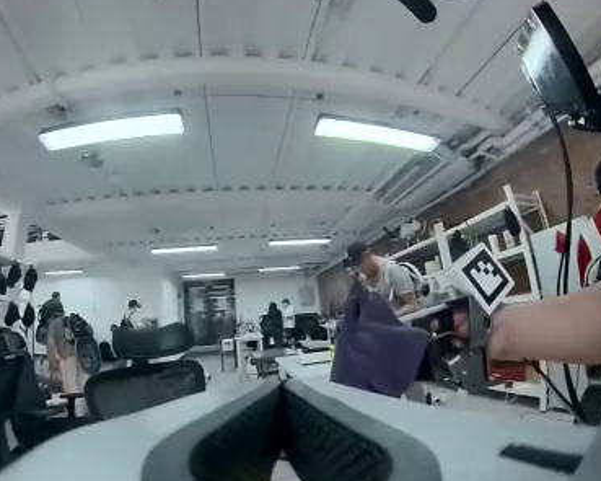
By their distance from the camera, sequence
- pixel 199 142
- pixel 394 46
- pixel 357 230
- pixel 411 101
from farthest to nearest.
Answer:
pixel 357 230, pixel 199 142, pixel 411 101, pixel 394 46

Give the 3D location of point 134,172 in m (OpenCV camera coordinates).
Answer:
(-1.922, -0.837, 2.477)

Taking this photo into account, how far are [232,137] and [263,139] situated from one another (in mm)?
314

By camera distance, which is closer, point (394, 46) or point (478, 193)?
point (394, 46)

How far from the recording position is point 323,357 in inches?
65.68

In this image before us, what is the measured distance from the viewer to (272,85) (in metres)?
1.601

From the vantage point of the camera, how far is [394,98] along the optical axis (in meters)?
1.834

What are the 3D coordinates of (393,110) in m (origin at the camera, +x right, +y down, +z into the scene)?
(0.905, -1.265, 2.199)

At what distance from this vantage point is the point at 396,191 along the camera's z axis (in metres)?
3.403

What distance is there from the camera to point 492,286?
0.239m

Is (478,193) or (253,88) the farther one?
(478,193)

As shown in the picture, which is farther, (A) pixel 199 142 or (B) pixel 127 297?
(B) pixel 127 297

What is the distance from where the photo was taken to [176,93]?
167.8 centimetres

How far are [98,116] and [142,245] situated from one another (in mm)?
3156

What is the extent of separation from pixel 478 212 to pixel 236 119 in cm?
305.7

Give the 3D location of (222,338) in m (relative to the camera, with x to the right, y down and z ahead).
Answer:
(-1.588, 1.999, 4.613)

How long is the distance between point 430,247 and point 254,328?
3646 millimetres

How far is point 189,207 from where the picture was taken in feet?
11.116

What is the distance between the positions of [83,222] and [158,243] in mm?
1436

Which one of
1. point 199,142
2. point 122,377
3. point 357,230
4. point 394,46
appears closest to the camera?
point 122,377

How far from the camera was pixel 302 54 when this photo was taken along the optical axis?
1572 millimetres

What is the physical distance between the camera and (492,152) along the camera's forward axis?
2.346 metres

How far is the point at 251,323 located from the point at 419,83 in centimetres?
472.7
